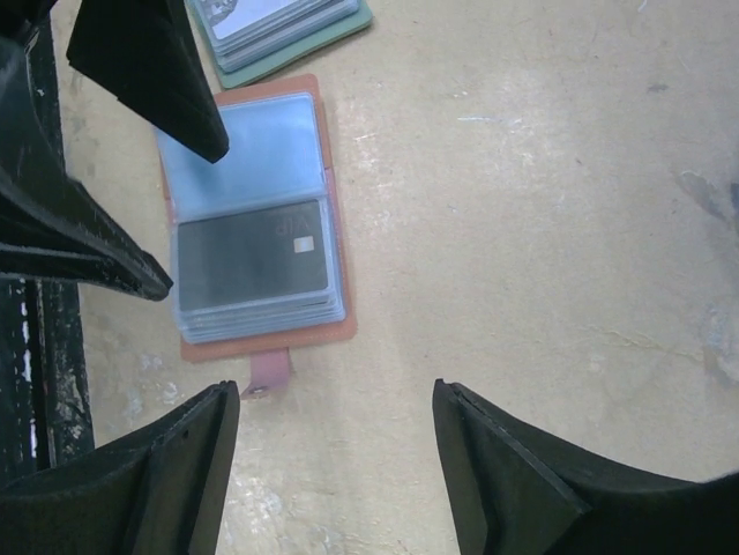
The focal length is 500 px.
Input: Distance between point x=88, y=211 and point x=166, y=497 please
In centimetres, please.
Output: About 10.4 centimetres.
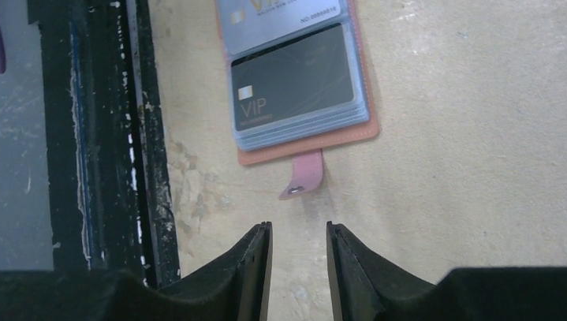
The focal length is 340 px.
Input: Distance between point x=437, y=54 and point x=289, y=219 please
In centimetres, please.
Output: About 14.5 centimetres.
